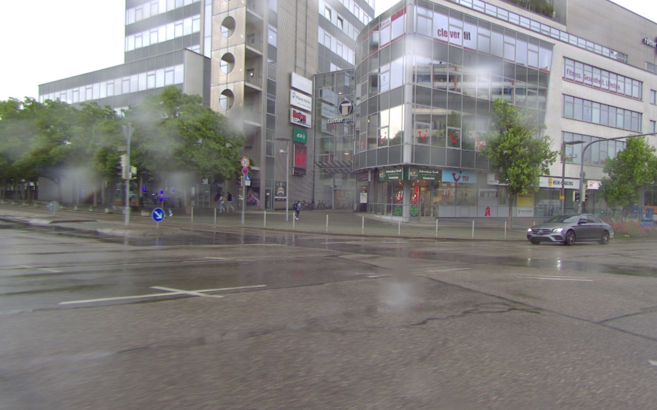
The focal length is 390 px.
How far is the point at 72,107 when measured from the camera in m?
48.4

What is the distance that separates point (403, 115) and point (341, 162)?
16.3 metres

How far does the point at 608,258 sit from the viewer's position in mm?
11145

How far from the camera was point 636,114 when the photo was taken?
148 ft

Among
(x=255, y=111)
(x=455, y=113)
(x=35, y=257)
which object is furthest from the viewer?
(x=255, y=111)

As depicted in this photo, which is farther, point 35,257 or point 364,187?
point 364,187

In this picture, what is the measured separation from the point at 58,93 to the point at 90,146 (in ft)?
63.0

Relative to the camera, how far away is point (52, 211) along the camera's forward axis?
2252 cm

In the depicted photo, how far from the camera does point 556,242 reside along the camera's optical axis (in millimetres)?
17200

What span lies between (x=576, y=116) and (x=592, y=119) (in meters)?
2.96

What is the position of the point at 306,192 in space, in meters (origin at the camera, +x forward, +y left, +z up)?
(48.60, 2.67, 1.56)

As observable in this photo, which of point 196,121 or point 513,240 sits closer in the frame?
point 513,240

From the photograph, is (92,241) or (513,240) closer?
(92,241)

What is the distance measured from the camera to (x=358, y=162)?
34999mm

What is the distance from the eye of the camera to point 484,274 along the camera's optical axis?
27.0 feet

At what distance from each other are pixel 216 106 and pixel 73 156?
15.4 m

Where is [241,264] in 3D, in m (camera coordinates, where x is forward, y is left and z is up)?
(25.26, 5.51, -3.62)

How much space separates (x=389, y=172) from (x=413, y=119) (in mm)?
4308

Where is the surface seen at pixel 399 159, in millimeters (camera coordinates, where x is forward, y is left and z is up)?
(29126, -5314, 3265)

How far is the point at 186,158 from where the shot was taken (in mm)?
31133

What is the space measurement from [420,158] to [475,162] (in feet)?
19.9

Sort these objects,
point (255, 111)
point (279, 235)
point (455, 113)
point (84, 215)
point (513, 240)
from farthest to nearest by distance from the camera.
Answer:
point (279, 235) → point (255, 111) → point (455, 113) → point (84, 215) → point (513, 240)

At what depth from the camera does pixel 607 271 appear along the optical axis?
28.7ft
